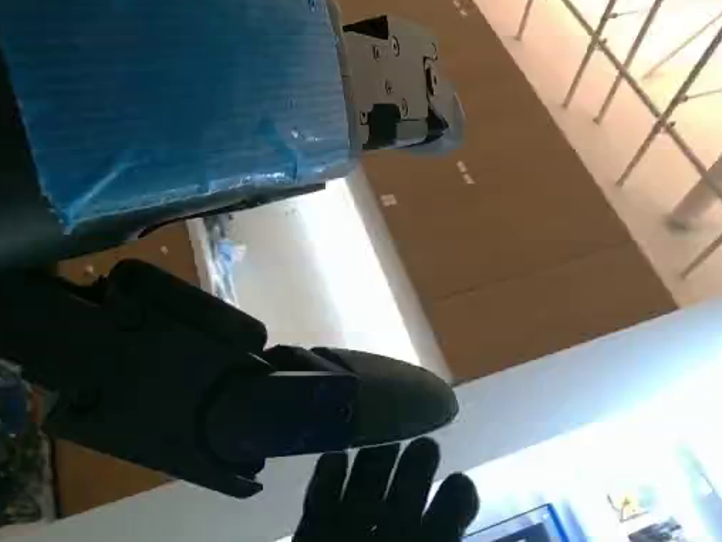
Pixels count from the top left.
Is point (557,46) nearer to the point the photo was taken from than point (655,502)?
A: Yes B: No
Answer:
B
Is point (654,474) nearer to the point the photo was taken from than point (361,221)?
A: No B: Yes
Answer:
B
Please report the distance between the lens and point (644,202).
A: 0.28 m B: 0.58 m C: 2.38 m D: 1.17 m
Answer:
C
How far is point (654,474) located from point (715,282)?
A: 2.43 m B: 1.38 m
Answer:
B
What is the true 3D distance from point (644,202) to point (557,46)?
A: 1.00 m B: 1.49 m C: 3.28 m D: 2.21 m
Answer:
A
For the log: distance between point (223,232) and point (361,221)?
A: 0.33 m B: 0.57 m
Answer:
B
